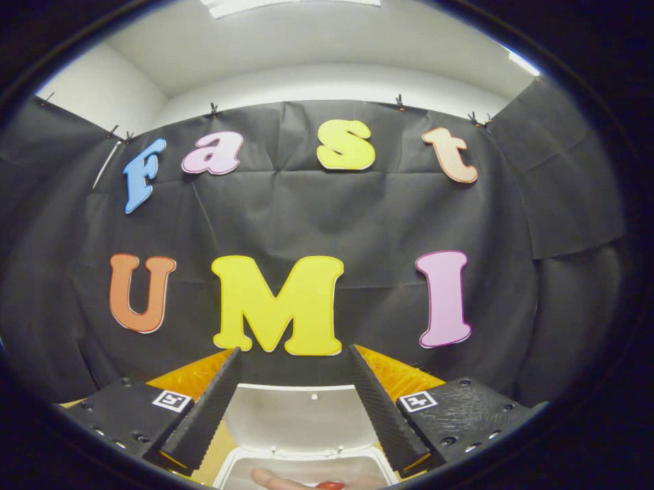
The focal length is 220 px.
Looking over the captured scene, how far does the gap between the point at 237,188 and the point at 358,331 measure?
0.573 meters

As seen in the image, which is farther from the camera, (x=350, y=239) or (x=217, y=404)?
(x=350, y=239)

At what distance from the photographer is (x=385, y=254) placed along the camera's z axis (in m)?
0.566

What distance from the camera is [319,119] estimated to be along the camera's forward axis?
0.677 meters

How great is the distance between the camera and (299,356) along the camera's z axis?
499 millimetres

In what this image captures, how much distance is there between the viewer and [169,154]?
0.626 metres

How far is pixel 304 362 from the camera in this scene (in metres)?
0.496

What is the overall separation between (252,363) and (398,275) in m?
0.474

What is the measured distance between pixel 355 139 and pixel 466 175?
404mm

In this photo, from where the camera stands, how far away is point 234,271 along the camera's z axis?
0.534m

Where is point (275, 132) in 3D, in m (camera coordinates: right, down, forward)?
(-0.167, -0.455, 0.661)

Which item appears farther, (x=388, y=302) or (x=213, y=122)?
(x=213, y=122)

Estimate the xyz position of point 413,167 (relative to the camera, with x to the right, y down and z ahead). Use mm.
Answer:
(287, -281, 625)

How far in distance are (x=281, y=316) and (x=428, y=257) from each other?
42.8 centimetres

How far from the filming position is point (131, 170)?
597 mm

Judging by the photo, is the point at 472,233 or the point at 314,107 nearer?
the point at 472,233

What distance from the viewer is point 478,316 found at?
19.88 inches
